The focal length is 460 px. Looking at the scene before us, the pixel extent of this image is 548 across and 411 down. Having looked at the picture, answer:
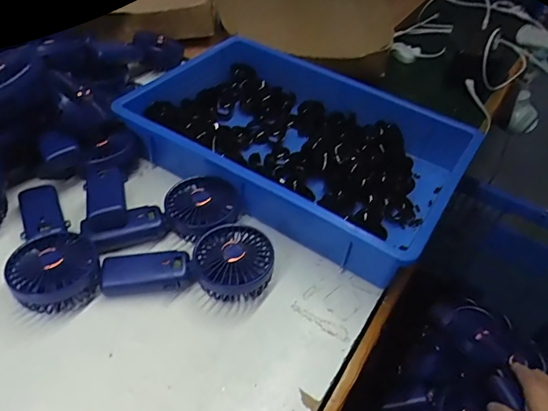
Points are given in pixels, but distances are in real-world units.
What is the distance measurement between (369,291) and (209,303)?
18.3cm

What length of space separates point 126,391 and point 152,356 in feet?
0.127

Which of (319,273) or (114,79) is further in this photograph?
(114,79)

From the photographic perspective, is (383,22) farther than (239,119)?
Yes

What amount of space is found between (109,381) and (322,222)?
266mm

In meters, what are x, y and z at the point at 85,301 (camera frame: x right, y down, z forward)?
(-0.199, 0.101, 0.482)

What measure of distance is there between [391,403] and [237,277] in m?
0.417

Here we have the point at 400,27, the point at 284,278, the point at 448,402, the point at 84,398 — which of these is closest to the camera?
the point at 84,398

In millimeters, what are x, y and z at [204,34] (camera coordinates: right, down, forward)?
(-134, -332, 884)

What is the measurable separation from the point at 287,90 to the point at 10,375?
582mm

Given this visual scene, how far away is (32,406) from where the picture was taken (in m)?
0.407

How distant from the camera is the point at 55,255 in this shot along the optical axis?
0.470 m

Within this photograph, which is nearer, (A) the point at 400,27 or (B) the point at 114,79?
(B) the point at 114,79

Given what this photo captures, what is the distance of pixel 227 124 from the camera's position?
0.717 m

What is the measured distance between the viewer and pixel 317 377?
45.0 cm

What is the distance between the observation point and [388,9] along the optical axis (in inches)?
40.49

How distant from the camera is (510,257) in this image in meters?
1.129

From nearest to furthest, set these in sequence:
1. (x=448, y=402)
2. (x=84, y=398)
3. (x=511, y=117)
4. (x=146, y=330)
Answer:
(x=84, y=398)
(x=146, y=330)
(x=448, y=402)
(x=511, y=117)

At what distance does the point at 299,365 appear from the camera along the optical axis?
0.455 m

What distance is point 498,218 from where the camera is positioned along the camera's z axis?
1.004 m

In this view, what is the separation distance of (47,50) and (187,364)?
501 millimetres

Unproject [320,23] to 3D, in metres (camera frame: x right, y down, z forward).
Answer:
(0.101, -0.391, 0.981)

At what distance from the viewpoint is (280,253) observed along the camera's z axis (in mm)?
555
